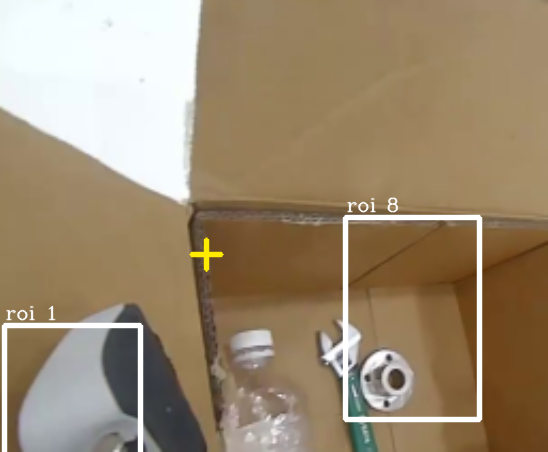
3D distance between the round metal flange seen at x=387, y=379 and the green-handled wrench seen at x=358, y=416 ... 4.1 centimeters.
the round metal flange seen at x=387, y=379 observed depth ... 35.2 centimeters.
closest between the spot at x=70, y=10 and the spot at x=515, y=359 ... The spot at x=515, y=359.
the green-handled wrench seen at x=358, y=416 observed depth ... 33.9 centimeters.
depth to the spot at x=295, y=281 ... 34.1 centimeters.
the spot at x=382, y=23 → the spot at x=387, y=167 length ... 6.6 centimeters.
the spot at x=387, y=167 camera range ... 23.0 centimeters.
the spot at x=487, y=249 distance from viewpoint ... 32.2 centimeters.
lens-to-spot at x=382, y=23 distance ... 19.5 centimeters.
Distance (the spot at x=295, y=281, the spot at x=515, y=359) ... 22.0 centimeters.
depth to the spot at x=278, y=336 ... 35.7 centimeters.
